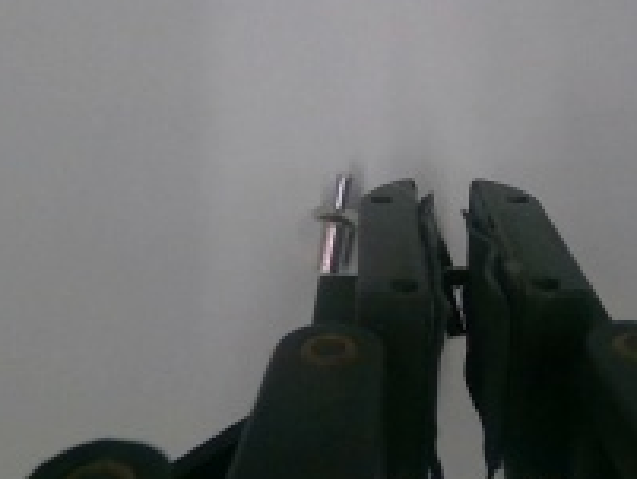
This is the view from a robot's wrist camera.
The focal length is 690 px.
Operator: What's the depth to the surface at (x=289, y=74)? I need it in m.
Robot: 0.123
Operator: I want to know how far the surface at (x=511, y=407) is from the screw at (x=334, y=229). I need it in m.
Robot: 0.053
Operator: Depth estimate for the surface at (x=375, y=277), please. I need it in m.
Robot: 0.078
